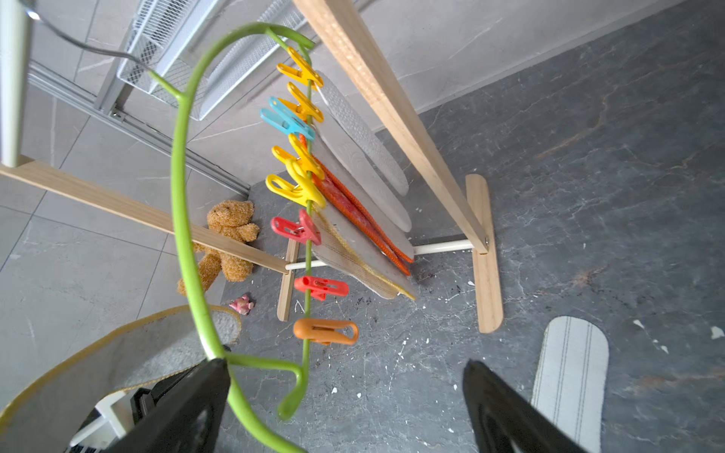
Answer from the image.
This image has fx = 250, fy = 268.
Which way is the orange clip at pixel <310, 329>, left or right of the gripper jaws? left
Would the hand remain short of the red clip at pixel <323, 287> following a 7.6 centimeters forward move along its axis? yes
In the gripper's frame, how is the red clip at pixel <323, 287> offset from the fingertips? left: 2.3 centimeters, down: 4.7 centimeters and forward: 10.4 centimeters
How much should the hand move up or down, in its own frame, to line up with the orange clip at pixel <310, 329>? down: 6.0 centimeters
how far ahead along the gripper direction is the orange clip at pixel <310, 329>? approx. 7.4 centimeters
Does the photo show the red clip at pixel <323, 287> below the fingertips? no
